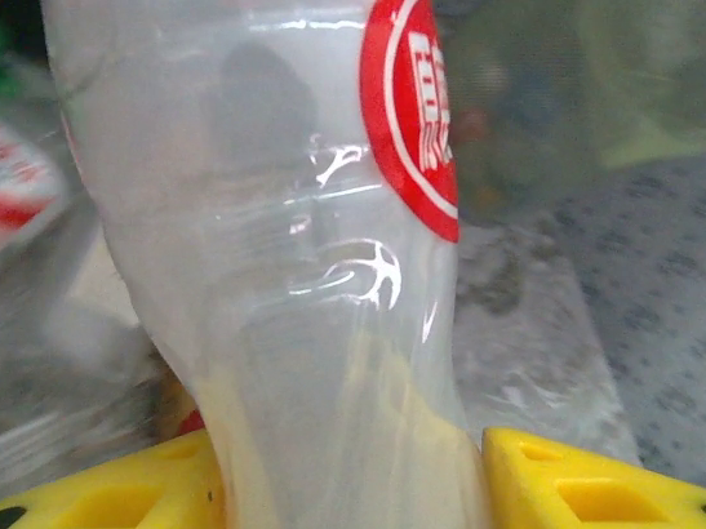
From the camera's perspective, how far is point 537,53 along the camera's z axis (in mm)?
412

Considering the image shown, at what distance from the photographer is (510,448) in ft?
0.260

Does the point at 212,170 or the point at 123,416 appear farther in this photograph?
the point at 123,416

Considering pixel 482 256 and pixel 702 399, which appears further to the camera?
pixel 702 399

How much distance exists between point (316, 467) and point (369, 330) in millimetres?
18

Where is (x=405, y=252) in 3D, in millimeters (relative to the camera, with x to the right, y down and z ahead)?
(7, -2, 72)

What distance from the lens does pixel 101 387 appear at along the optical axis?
268 millimetres

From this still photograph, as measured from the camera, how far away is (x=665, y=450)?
2.267 ft

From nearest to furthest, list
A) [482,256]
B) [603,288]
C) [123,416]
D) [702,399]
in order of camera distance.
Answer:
[123,416] → [482,256] → [702,399] → [603,288]

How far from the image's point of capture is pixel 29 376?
0.249m

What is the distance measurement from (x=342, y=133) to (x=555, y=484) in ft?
0.181

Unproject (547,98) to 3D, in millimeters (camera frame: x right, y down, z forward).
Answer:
(162, -138, 419)

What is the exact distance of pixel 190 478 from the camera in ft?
0.233

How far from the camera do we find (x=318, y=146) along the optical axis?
0.066m

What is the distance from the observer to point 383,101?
70mm

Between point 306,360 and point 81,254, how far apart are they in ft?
0.677

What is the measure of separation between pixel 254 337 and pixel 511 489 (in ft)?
0.144

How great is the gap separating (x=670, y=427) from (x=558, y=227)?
0.313 meters

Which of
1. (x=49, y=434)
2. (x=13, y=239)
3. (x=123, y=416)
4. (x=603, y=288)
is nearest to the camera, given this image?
(x=13, y=239)

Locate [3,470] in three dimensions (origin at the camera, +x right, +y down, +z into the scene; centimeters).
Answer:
(-16.1, 9.5, 23.0)

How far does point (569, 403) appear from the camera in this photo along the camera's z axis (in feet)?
1.866

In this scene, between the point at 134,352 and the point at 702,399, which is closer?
the point at 134,352
